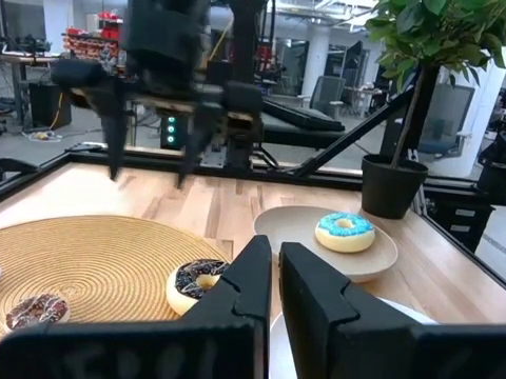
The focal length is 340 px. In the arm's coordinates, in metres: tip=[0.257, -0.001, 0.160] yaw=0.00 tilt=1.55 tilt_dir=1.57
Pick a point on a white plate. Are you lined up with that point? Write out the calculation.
White plate: at (280, 358)
Spot straight below the gripper: below the picture
Gap right in the picture ≈ 0.043 m
Gap up in the picture ≈ 0.143 m
Picture right, in the arm's axes = (cos(yaw), sin(yaw)) = (cos(0.00), sin(0.00)) = (1.000, 0.000)
Picture up, in the arm's axes = (-sin(yaw), cos(yaw)) = (0.000, 1.000)
Move = gap right × picture right + gap up × picture up = 0.043 × (1.000, 0.000) + 0.143 × (0.000, 1.000) = (0.043, 0.143) m
New position = tip + move = (0.257, -0.001) + (0.043, 0.143) = (0.300, 0.142) m
Distance to move = √(0.043² + 0.143²) = 0.149 m
Lined up (within 0.02 m)? 0.149 ≥ 0.02, so no
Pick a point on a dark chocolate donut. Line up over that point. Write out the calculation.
Dark chocolate donut: at (198, 267)
Spot straight below the gripper: below the picture
Gap right in the picture ≈ -0.046 m
Gap up in the picture ≈ 0.217 m
Picture right, in the arm's axes = (cos(yaw), sin(yaw)) = (cos(0.00), sin(0.00)) = (1.000, 0.000)
Picture up, in the arm's axes = (-sin(yaw), cos(yaw)) = (0.000, 1.000)
Move = gap right × picture right + gap up × picture up = -0.046 × (1.000, 0.000) + 0.217 × (0.000, 1.000) = (-0.046, 0.217) m
New position = tip + move = (0.257, -0.001) + (-0.046, 0.217) = (0.211, 0.216) m
Distance to move = √((-0.046)² + 0.217²) = 0.222 m
Lined up before the move (within 0.02 m)? 0.222 ≥ 0.02, so no
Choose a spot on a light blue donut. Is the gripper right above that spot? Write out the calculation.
Light blue donut: at (363, 226)
Spot straight below the gripper: below the picture
Gap right in the picture ≈ 0.178 m
Gap up in the picture ≈ 0.357 m
Picture right, in the arm's axes = (cos(yaw), sin(yaw)) = (cos(0.00), sin(0.00)) = (1.000, 0.000)
Picture up, in the arm's axes = (-sin(yaw), cos(yaw)) = (0.000, 1.000)
Move = gap right × picture right + gap up × picture up = 0.178 × (1.000, 0.000) + 0.357 × (0.000, 1.000) = (0.178, 0.357) m
New position = tip + move = (0.257, -0.001) + (0.178, 0.357) = (0.435, 0.356) m
Distance to move = √(0.178² + 0.357²) = 0.399 m
Lined up (within 0.02 m)? 0.399 ≥ 0.02, so no
